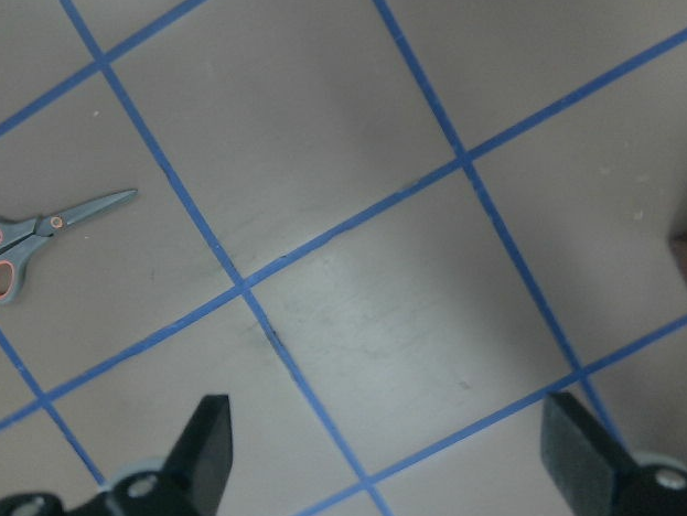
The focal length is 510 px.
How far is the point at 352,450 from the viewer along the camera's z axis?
0.506 meters

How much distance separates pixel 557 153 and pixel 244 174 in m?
0.287

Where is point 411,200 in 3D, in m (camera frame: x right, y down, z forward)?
(0.063, -0.054, 0.471)

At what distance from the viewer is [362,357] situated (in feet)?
1.620

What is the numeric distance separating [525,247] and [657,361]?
166 mm

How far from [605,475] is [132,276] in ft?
1.528

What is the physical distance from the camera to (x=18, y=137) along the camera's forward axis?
48.7cm

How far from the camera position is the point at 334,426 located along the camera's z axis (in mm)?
504

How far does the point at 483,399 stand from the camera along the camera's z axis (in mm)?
492

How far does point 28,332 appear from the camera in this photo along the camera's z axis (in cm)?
51.0

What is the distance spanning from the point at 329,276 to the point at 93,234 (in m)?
0.232

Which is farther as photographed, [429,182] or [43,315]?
[43,315]

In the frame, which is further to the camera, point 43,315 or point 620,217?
point 43,315

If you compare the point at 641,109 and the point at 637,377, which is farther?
the point at 637,377

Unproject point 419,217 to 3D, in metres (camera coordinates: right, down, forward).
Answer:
(0.070, -0.037, 0.472)

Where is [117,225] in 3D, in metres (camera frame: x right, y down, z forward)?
(-0.217, -0.031, 0.490)

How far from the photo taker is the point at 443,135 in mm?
462

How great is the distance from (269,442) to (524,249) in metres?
0.311

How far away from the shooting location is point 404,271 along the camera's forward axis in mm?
480

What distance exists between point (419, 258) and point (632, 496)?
0.383 meters

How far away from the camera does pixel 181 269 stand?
1.616ft
